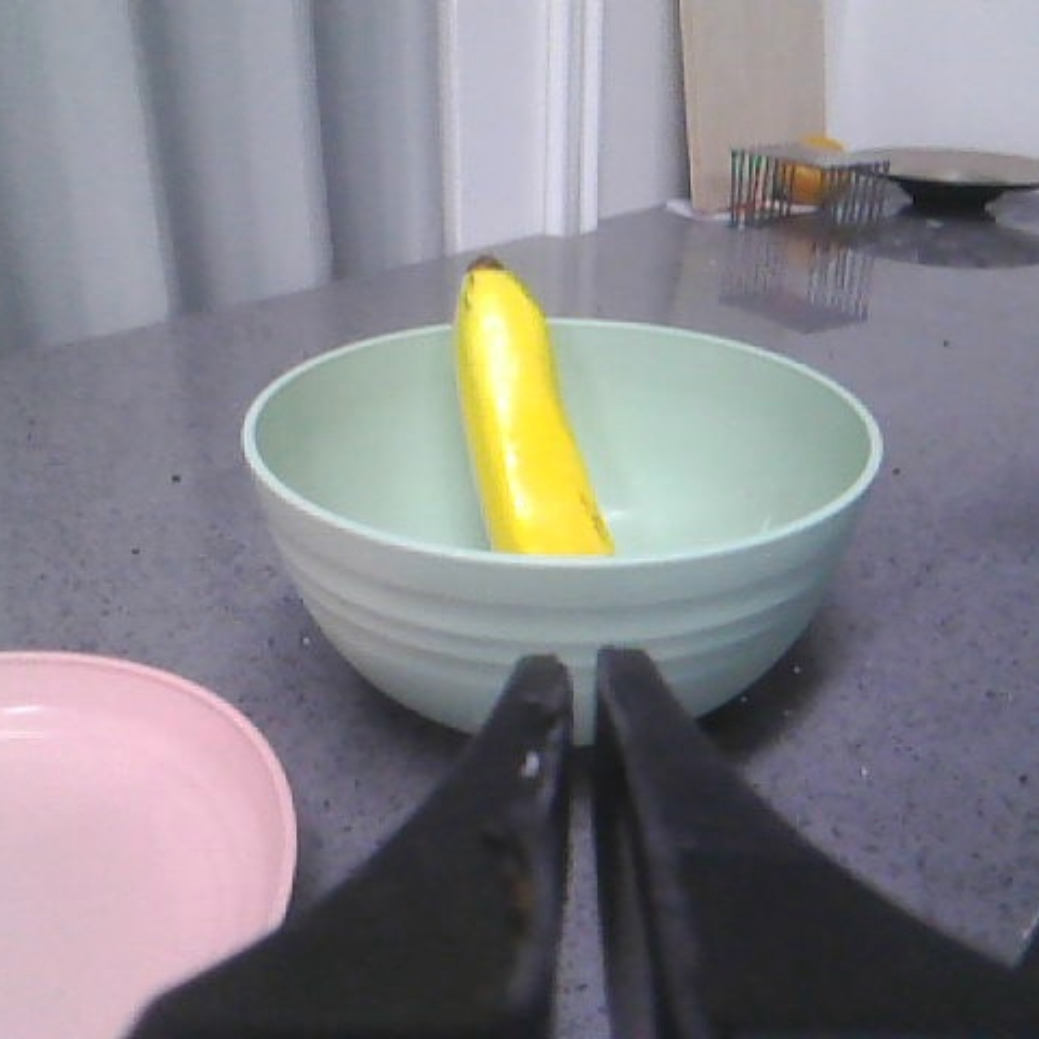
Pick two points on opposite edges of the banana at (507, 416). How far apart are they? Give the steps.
True size ≈ 3.7 cm
Edge pixels: (465, 429), (561, 400)
Size in the image = √((561 - 465)² + (429 - 400)²) = 100 px
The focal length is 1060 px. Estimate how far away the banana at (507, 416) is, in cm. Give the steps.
Depth = focal length · true size / size in the image = 1060 · 3.7 / 100 = 39.2 cm
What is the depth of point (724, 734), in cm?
35.0
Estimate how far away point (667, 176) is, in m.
1.13
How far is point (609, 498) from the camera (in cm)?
42.5
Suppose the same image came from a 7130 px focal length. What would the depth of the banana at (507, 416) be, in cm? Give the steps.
Depth = focal length · true size / size in the image = 7130 · 3.7 / 100 = 263.8 cm
